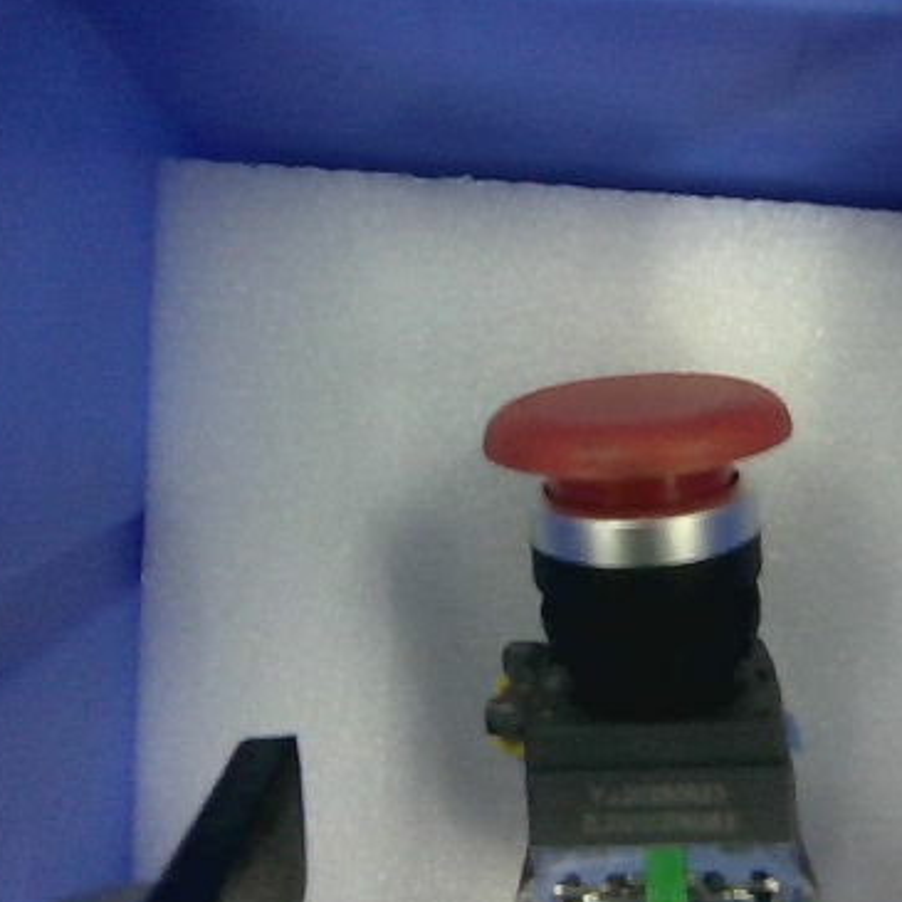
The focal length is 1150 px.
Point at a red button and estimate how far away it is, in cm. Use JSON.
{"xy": [623, 446], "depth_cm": 13.7}
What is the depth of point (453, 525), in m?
0.172
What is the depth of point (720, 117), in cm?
15.0
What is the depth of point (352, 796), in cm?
17.6
